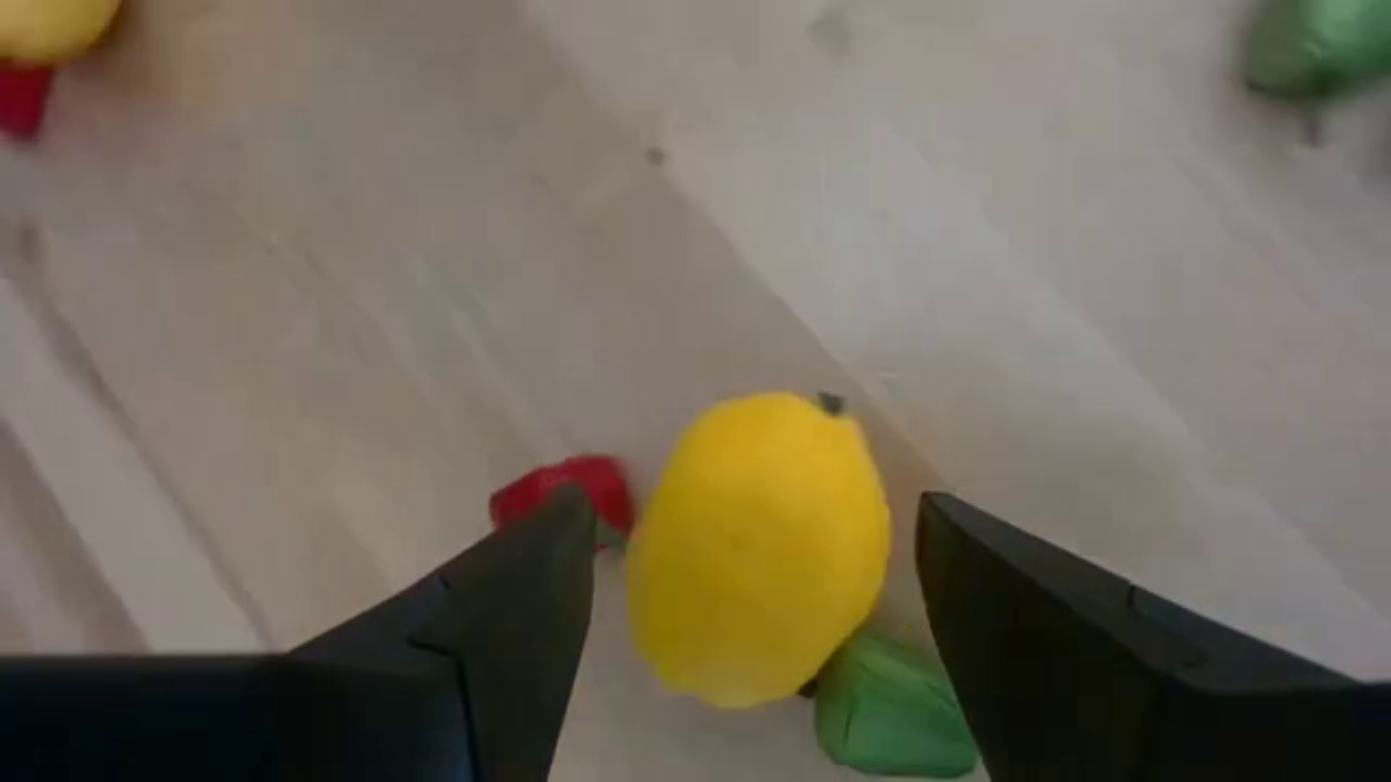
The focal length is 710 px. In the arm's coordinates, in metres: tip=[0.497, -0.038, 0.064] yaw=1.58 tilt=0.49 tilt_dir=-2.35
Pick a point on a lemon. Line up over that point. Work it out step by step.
Lemon: at (757, 541)
Going straight down, the gripper lands at: (797, 494)
Error right in the image ≈ -0.007 m
Error up in the image ≈ -0.008 m
Image right, in the arm's axes = (cos(yaw), sin(yaw)) = (cos(1.58), sin(1.58)) = (-0.009, 1.000)
Image up, in the arm's axes = (-sin(yaw), cos(yaw)) = (-1.000, -0.009)
Move = error right × image right + error up × image up = -0.007 × (-0.009, 1.000) + (-0.008) × (-1.000, -0.009) = (0.008, -0.007) m
Goal = tip + move = (0.497, -0.038) + (0.008, -0.007) = (0.505, -0.045) m
Length of the move = √(0.008² + (-0.007)²) = 0.011 m
Lined up before moving (within 0.02 m)? 0.011 < 0.02, so yes
